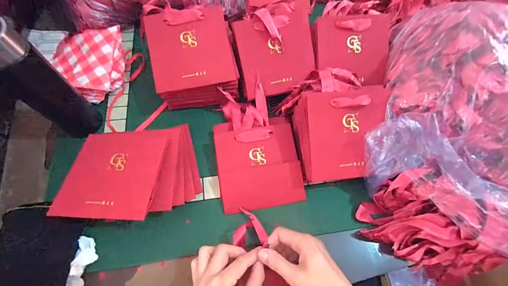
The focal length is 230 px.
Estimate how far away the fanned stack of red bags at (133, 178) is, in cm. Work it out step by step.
Opposite edges: (49, 208), (201, 192)
Actual size ≈ 24.9 cm
Size in pixels = √((201 − 49)² + (208 − 192)²) = 153 px
Distance from the camera = focal length × actual size ÷ size in pixels = 230 × 24.9 ÷ 153 = 37.4 cm
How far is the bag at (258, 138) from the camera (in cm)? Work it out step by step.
Opposite edges: (258, 76), (283, 205)
Actual size ≈ 23.8 cm
Size in pixels = √((283 − 258)² + (205 − 76)²) = 131 px
Distance from the camera = focal length × actual size ÷ size in pixels = 230 × 23.8 ÷ 131 = 41.8 cm
